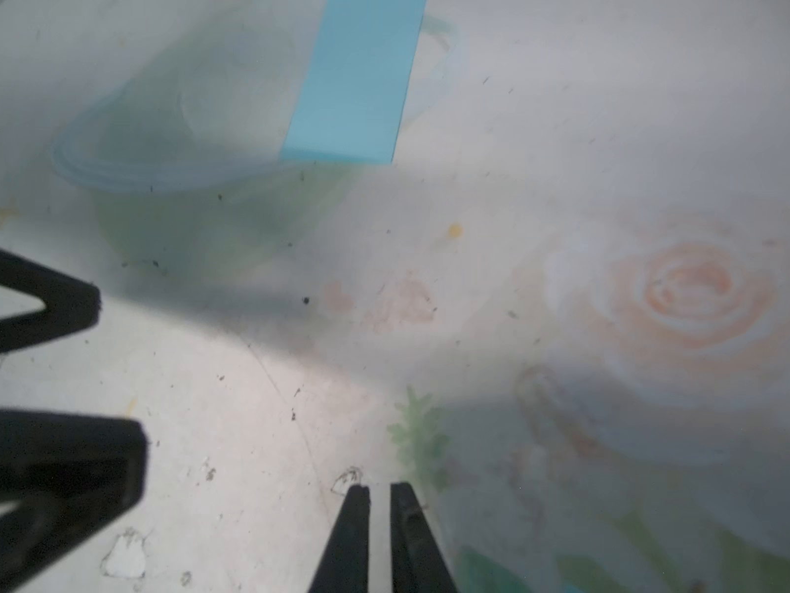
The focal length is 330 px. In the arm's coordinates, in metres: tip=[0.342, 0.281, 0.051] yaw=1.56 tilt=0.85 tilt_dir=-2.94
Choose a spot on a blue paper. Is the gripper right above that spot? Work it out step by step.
Blue paper: pixel (348, 109)
Going straight down, the gripper lands at: (393, 484)
Gap right in the image ≈ -0.022 m
Gap up in the image ≈ 0.174 m
Image right, in the arm's axes = (cos(yaw), sin(yaw)) = (cos(1.56), sin(1.56)) = (0.011, 1.000)
Image up, in the arm's axes = (-sin(yaw), cos(yaw)) = (-1.000, 0.011)
Move = gap right * image right + gap up * image up = -0.022 * (0.011, 1.000) + 0.174 * (-1.000, 0.011) = (-0.174, -0.020) m
Goal = tip + move = (0.342, 0.281) + (-0.174, -0.020) = (0.168, 0.261) m
Length of the move = sqrt((-0.174)^2 + (-0.020)^2) = 0.175 m
Lined up (within 0.02 m)? 0.175 >= 0.02, so no
